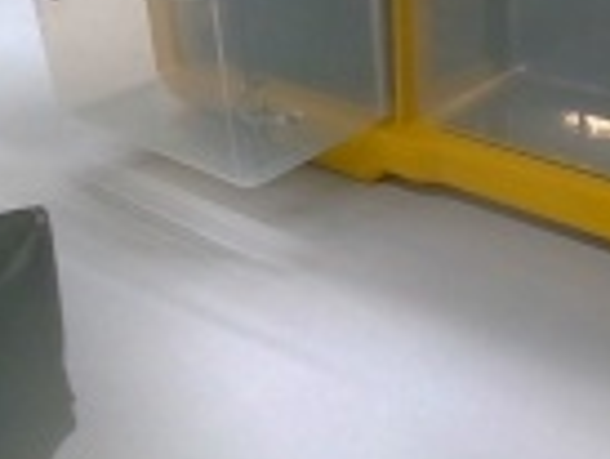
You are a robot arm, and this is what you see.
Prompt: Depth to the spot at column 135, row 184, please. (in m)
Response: 0.384

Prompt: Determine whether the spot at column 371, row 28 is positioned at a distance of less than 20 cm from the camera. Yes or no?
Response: no

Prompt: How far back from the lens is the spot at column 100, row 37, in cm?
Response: 33.1

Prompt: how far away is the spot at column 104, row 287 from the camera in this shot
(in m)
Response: 0.322

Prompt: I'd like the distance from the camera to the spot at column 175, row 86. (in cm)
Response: 31.4

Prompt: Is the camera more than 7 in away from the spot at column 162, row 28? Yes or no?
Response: yes

